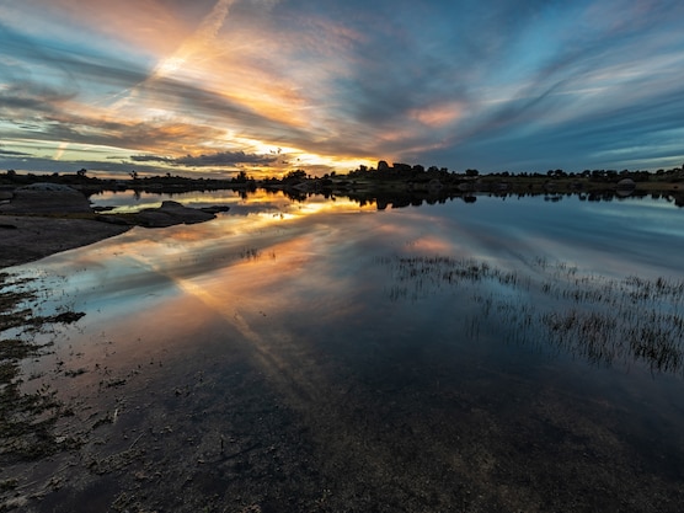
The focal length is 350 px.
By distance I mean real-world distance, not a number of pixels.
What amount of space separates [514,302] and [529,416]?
11.3 m

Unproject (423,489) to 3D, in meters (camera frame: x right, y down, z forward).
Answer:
(1.88, 5.36, 8.10)

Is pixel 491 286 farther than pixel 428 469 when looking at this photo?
Yes

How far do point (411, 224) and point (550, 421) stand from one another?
5000 centimetres

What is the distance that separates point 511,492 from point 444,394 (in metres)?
3.99

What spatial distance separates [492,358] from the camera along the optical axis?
14.5 metres

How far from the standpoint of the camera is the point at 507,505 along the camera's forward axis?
7.73 metres

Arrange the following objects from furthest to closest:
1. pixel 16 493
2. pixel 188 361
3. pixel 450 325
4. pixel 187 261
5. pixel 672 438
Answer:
pixel 187 261, pixel 450 325, pixel 188 361, pixel 672 438, pixel 16 493

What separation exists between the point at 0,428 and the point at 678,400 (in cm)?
2052

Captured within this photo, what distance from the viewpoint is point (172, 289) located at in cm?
2238

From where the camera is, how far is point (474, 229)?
2119 inches

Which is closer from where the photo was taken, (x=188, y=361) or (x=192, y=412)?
(x=192, y=412)

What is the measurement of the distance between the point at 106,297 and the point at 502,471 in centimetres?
2194

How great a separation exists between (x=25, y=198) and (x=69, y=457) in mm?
72239

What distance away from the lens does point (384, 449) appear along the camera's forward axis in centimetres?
933

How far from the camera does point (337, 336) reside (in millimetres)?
16233

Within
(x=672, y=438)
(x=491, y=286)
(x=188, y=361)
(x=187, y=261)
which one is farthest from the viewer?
(x=187, y=261)

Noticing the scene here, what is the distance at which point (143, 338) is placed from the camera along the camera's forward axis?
1537 cm

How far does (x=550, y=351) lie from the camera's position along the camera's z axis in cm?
1522

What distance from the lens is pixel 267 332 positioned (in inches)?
649

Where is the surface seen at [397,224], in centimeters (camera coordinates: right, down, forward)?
(934, -534, 5895)

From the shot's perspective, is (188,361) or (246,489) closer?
(246,489)

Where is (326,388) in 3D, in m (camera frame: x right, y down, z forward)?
(-0.54, 4.58, 12.14)
